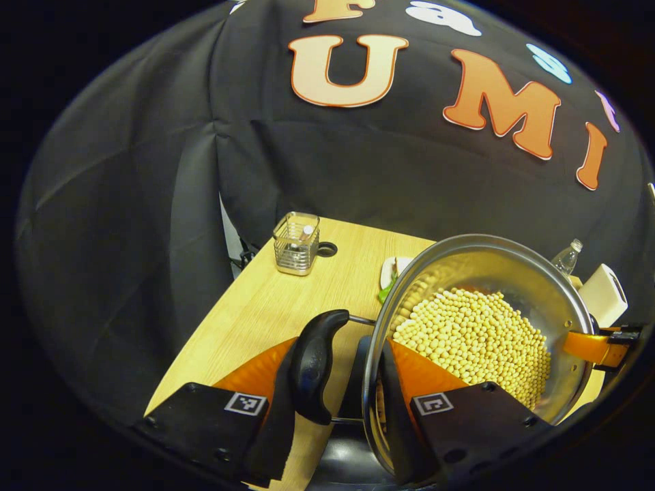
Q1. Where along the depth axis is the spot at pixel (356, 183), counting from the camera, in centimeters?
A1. approx. 60 centimeters

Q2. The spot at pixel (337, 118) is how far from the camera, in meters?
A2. approx. 0.49 meters

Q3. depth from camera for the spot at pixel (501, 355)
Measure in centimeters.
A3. approx. 15 centimeters

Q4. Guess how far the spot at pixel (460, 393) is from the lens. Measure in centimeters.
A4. approx. 6 centimeters

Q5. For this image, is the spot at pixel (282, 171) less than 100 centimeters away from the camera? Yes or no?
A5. yes

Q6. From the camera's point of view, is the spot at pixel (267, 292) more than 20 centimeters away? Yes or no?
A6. yes

